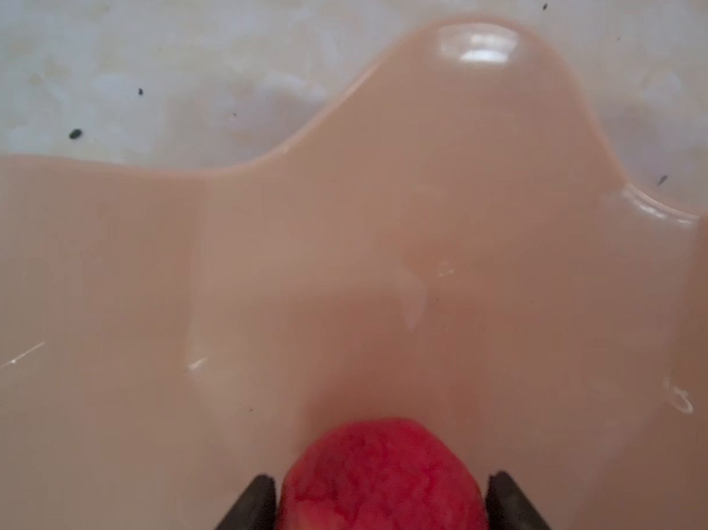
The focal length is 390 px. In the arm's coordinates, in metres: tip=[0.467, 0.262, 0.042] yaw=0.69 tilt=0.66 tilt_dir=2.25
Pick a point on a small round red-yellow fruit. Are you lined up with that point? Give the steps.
Small round red-yellow fruit: at (383, 520)
Spot straight below the gripper: (373, 495)
Offset right in the picture ≈ 0.002 m
Offset up in the picture ≈ 0.004 m
Picture right, in the arm's axes = (cos(yaw), sin(yaw)) = (cos(0.69), sin(0.69)) = (0.771, 0.637)
Picture up, in the arm's axes = (-sin(yaw), cos(yaw)) = (-0.637, 0.771)
Move = offset right × picture right + offset up × picture up = 0.002 × (0.771, 0.637) + 0.004 × (-0.637, 0.771) = (-0.001, 0.004) m
Goal = tip + move = (0.467, 0.262) + (-0.001, 0.004) = (0.466, 0.266) m
Distance to move = √((-0.001)² + 0.004²) = 0.004 m
Lined up (within 0.02 m)? 0.004 < 0.02, so yes
